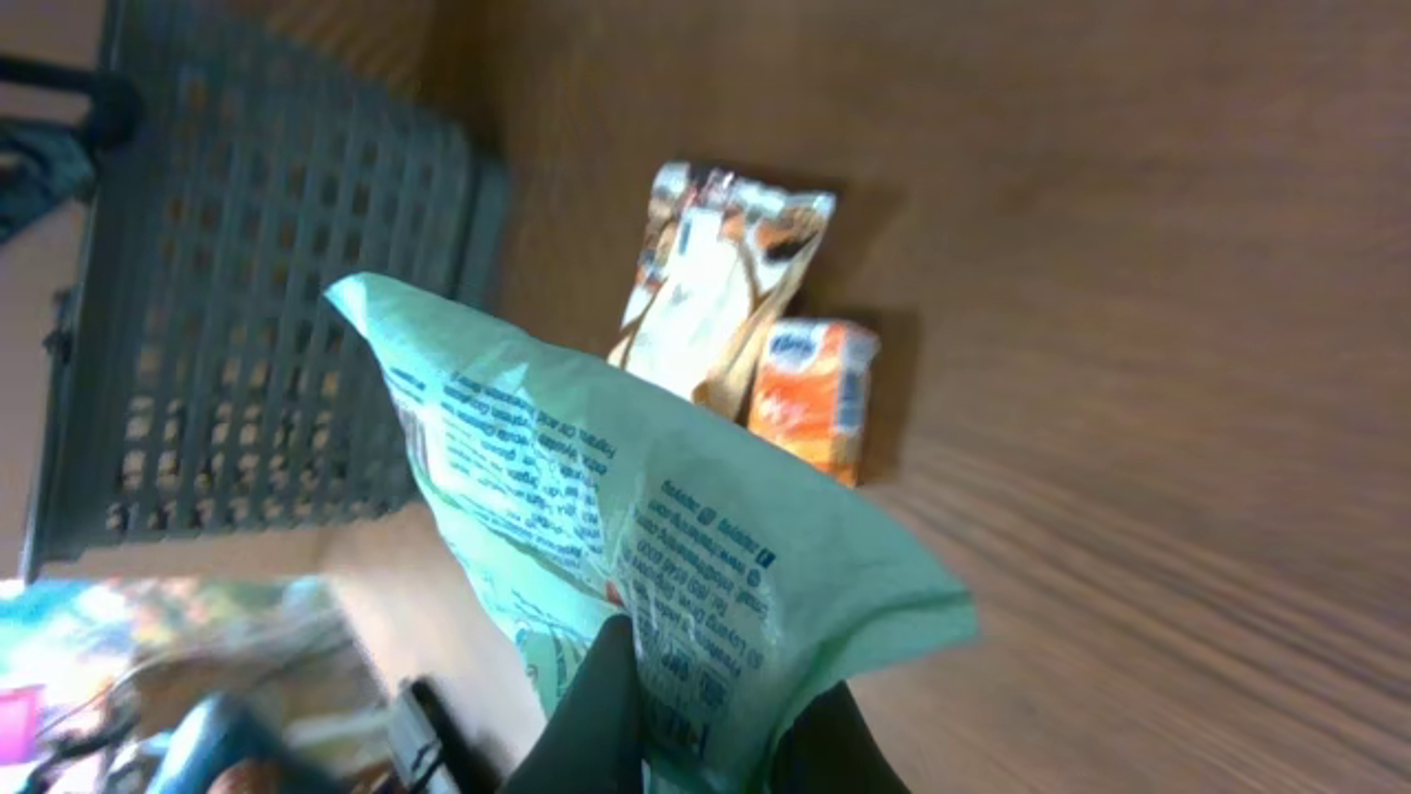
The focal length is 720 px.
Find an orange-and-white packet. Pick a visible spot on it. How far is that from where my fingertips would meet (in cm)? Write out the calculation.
Where the fingertips would meet: at (697, 658), depth ≈ 9.5 cm
Orange-and-white packet: at (810, 378), depth ≈ 32.4 cm
Forward = object depth - fingertip depth = 32.4 - 9.5 = 22.9 cm
Right of the fingertips ≈ 5.0 cm
Down from the fingertips ≈ -4.3 cm
Distance = √(forward² + right² + down²) = √(22.9² + 5.0² + (-4.3)²) = 23.8 cm
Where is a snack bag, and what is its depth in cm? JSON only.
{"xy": [614, 499], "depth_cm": 8.5}
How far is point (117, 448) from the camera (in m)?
0.48
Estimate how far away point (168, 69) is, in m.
0.44
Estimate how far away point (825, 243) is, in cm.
36.3
